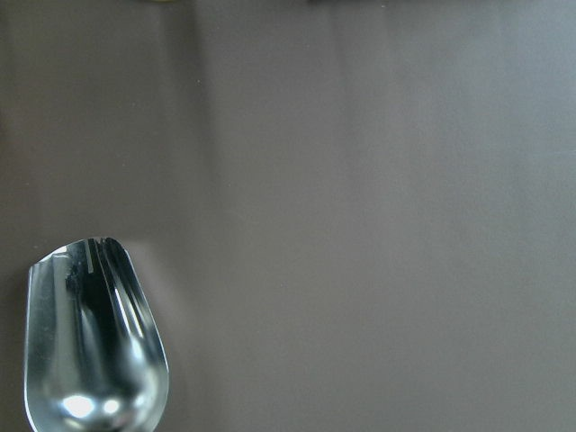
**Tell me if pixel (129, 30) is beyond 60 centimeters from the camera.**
nope

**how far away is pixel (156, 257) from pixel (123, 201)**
Around 4.8 centimeters, point to point.

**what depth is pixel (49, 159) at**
Somewhere near 30.3 centimeters.

